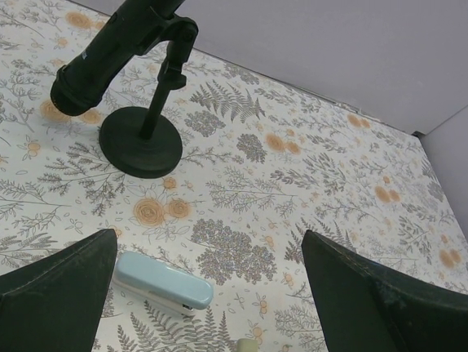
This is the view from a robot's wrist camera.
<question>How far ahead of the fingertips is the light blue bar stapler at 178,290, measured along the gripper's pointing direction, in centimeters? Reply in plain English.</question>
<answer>5.3 cm in the pointing direction.</answer>
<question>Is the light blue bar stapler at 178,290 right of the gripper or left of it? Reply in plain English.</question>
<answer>From what I can see, left.</answer>
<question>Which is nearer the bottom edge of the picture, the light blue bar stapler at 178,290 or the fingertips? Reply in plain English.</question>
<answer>The light blue bar stapler at 178,290 is nearer the bottom of the picture than the fingertips.</answer>
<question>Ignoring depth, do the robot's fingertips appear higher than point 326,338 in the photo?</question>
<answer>Yes.</answer>
